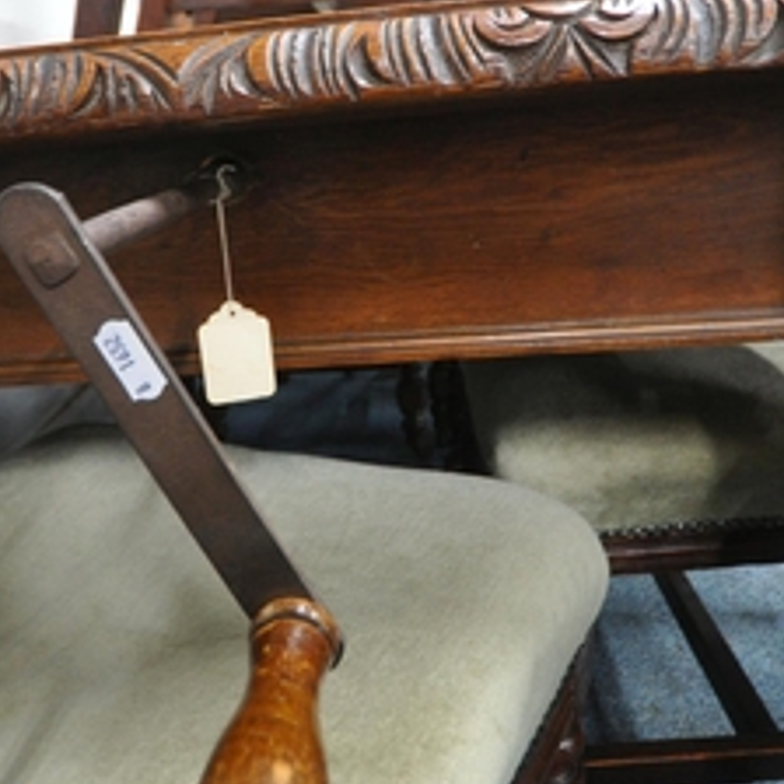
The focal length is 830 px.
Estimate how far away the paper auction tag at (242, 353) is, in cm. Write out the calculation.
Edges: (233, 298), (233, 405)
Real size ~ 4.7 cm
Size in pixels = 405 - 298 = 107 px
Distance = focal length * real size / size in pixels = 830 * 4.7 / 107 = 36.5 cm
